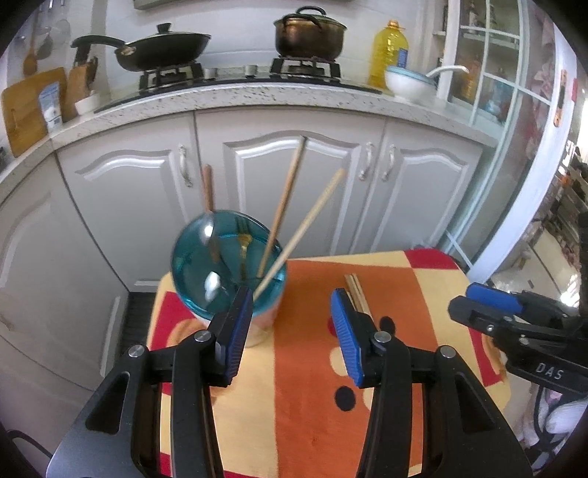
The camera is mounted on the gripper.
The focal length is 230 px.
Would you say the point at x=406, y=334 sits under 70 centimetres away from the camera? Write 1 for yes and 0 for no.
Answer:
1
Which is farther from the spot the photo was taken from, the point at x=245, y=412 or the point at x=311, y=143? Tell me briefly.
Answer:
The point at x=311, y=143.
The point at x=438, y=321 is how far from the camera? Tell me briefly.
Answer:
Estimated at 31.3 centimetres.
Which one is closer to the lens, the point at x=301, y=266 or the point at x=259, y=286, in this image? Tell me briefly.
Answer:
The point at x=259, y=286 is the nearer one.
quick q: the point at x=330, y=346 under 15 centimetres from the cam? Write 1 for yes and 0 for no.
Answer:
0
